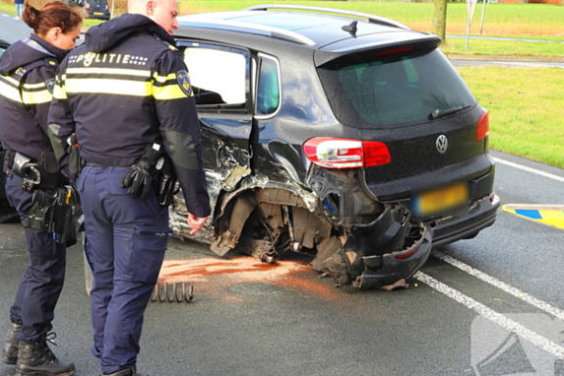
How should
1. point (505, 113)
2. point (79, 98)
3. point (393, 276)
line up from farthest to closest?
point (505, 113) > point (393, 276) > point (79, 98)

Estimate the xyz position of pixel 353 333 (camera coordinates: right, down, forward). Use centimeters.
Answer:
(44, 89, 492)

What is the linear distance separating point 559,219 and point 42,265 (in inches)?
107

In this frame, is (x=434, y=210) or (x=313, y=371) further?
(x=434, y=210)

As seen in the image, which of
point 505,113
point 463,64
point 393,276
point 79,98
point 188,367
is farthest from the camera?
point 463,64

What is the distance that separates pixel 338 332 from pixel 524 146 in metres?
7.23

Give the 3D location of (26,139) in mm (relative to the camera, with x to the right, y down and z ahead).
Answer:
(-1366, -260, 4312)

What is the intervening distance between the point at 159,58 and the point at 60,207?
1144 mm

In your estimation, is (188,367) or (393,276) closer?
(188,367)

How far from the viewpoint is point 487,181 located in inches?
235

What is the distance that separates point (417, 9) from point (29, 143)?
66.9 meters

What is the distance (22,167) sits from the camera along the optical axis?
4260 mm

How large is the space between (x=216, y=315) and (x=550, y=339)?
2079 millimetres

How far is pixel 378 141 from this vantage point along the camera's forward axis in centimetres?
518

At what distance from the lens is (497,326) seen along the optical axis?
5044 millimetres

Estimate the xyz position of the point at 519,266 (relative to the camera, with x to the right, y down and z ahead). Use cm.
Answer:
(183, 61, 625)

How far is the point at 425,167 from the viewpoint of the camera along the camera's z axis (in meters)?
5.41

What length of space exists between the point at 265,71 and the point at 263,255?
1.36 meters

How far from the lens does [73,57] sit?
12.5 feet

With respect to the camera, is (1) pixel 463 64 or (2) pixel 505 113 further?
(1) pixel 463 64

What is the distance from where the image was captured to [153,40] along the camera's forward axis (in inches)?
146

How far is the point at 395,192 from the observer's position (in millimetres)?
5240

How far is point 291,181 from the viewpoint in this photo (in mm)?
5368
